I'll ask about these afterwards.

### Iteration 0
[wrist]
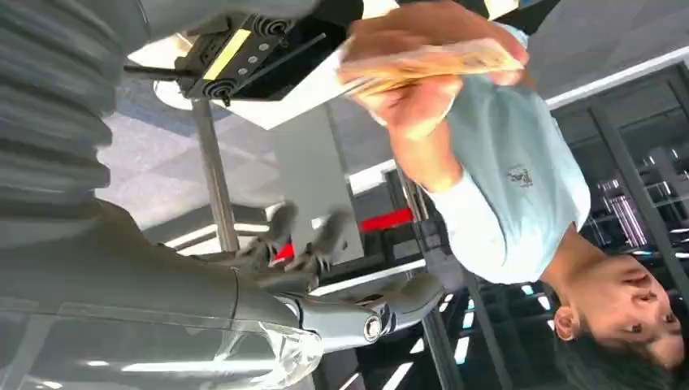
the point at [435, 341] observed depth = 3317 mm
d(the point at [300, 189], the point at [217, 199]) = 480 mm

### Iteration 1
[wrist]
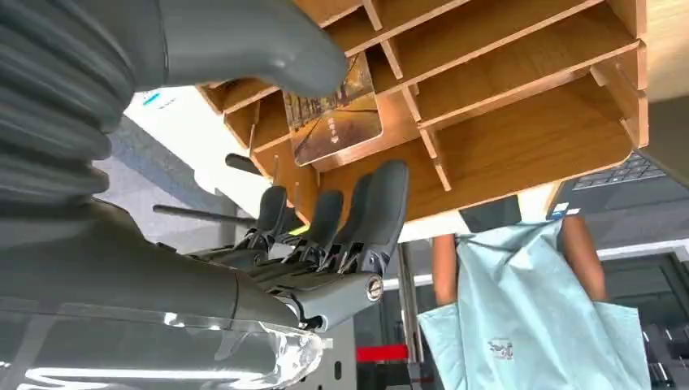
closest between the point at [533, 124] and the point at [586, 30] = the point at [586, 30]
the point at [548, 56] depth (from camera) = 173 mm

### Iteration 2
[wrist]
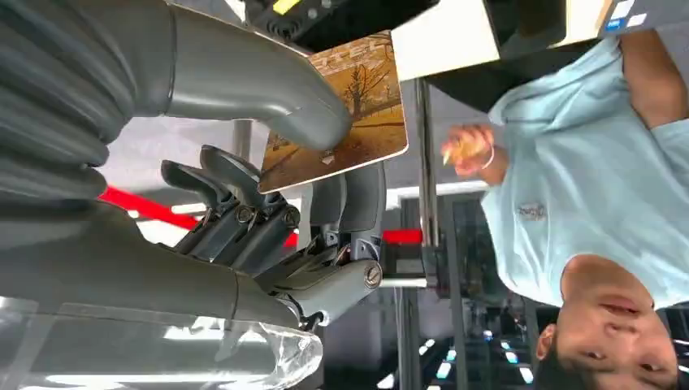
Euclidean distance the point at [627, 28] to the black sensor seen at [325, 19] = 389 mm
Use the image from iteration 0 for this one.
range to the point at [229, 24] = 313 mm
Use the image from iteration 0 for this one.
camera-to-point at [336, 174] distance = 1143 mm
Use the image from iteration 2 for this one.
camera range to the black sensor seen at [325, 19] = 369 mm
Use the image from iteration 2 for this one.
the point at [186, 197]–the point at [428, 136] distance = 2615 mm
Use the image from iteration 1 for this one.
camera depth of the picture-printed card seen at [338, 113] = 193 mm
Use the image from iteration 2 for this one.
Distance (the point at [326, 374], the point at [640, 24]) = 3682 mm
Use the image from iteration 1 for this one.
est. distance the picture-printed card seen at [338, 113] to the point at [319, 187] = 97 mm
